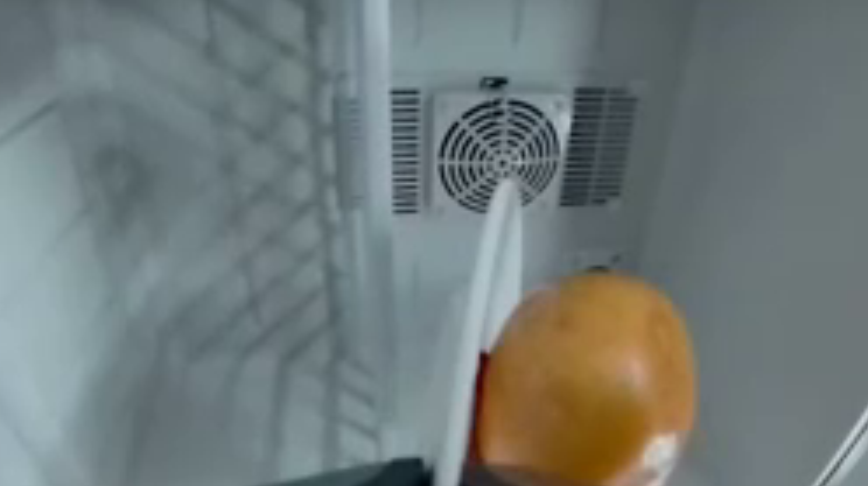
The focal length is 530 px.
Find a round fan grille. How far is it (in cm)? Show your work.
Pixel: (498, 141)
Opposite edges: (440, 161), (557, 144)
Size in pixels = √((557 - 440)² + (161 - 144)²) = 118 px
Physical size ≈ 7.9 cm
Distance from the camera = focal length × physical size / size in pixels = 530 × 7.9 / 118 = 35.5 cm
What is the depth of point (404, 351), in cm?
41.2
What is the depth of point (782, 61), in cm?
26.0
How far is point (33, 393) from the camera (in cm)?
20.6
